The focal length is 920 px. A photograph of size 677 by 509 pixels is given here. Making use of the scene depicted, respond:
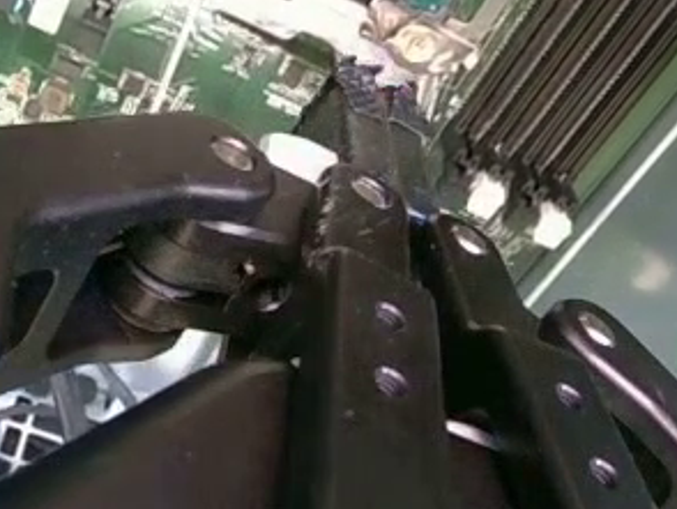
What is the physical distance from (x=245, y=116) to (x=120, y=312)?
13.1 cm

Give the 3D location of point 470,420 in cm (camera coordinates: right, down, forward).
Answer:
(1.4, 1.8, 10.2)

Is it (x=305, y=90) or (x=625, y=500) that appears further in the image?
(x=305, y=90)

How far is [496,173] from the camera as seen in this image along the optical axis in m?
0.229

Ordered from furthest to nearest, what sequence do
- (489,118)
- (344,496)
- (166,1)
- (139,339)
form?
(489,118), (166,1), (139,339), (344,496)

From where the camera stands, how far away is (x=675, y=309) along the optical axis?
21.0cm

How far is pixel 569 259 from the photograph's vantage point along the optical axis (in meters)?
0.255

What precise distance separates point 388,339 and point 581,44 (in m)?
0.153

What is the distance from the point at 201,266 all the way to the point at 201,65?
12.5 centimetres

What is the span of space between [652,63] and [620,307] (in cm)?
6.0

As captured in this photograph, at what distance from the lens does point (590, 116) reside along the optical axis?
235 mm

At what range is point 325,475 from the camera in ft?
0.228

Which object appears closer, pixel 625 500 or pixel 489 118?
pixel 625 500

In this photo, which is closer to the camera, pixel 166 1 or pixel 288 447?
pixel 288 447

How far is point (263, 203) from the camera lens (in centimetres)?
11.3

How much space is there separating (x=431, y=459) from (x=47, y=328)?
0.044m

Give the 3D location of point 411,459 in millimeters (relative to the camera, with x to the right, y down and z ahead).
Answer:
(6, 17, 76)

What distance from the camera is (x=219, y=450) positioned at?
0.247 ft

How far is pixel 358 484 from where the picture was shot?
0.229 feet

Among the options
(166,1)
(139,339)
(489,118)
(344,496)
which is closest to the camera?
(344,496)

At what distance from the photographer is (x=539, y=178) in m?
0.238

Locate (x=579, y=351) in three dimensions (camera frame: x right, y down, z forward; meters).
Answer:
(0.030, 0.012, 0.116)

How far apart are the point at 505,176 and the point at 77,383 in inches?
4.71
